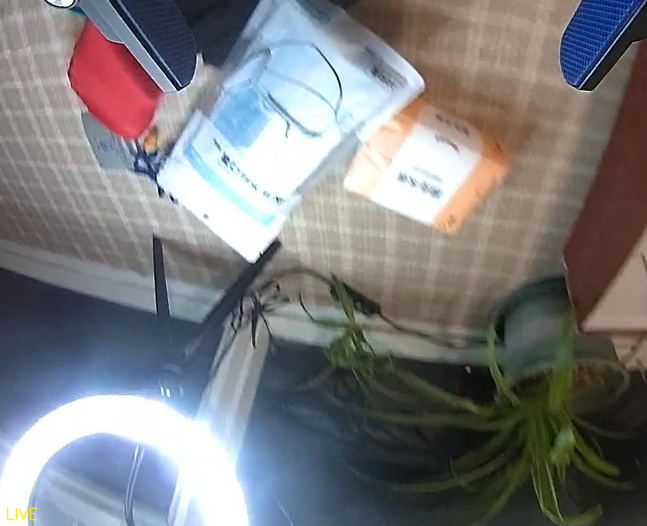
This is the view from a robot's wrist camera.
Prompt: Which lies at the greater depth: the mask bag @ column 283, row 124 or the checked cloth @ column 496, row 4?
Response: the mask bag

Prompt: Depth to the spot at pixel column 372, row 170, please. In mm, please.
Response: 325 millimeters

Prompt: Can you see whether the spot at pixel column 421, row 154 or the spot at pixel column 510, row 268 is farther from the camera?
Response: the spot at pixel column 510, row 268

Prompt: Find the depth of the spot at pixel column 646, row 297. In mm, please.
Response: 351 millimeters

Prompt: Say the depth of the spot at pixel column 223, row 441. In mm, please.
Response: 483 millimeters

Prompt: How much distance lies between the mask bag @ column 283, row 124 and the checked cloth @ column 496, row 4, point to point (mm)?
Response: 176 millimeters

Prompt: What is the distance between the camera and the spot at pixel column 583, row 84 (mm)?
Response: 85 millimeters

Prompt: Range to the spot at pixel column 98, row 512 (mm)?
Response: 399 millimeters

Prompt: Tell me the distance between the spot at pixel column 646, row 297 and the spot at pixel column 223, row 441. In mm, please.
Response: 494 millimeters

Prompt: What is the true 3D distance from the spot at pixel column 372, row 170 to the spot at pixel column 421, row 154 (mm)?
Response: 42 millimeters

